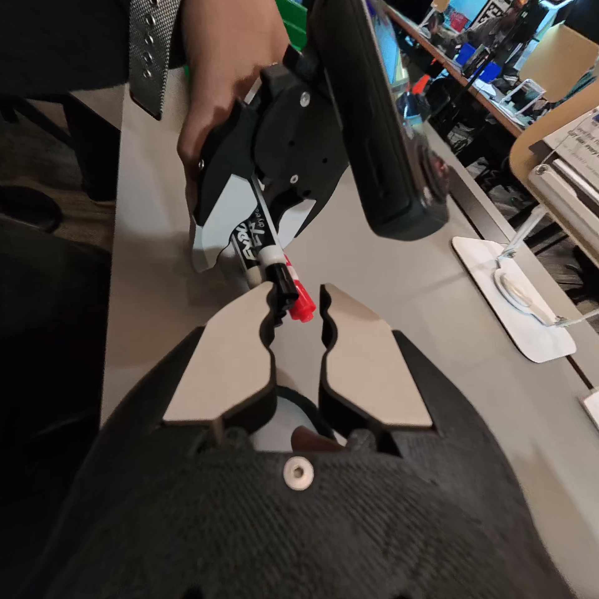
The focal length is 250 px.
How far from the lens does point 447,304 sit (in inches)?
13.41

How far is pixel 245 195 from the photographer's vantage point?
0.156 meters

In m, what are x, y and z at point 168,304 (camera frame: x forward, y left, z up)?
(0.197, 0.103, -0.004)

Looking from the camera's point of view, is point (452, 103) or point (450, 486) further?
point (452, 103)

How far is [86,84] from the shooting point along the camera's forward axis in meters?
0.164

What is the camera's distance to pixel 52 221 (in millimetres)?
847

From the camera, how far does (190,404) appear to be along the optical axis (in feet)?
0.221

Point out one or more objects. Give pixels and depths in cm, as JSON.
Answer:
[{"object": "desk", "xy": [405, 275], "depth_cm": 33.7}]

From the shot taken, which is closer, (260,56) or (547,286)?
(260,56)

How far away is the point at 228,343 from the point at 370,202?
3.07 inches

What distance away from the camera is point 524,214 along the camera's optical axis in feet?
5.536

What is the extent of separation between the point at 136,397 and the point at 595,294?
2.340 metres

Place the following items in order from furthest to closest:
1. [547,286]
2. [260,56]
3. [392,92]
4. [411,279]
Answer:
[547,286] > [411,279] > [260,56] > [392,92]

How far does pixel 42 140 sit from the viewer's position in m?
1.011

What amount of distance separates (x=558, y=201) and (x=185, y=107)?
0.477 metres

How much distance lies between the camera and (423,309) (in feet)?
1.036

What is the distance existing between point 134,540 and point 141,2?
8.33 inches

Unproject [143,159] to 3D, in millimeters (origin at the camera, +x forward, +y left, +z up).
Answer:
(259, 160, 144)
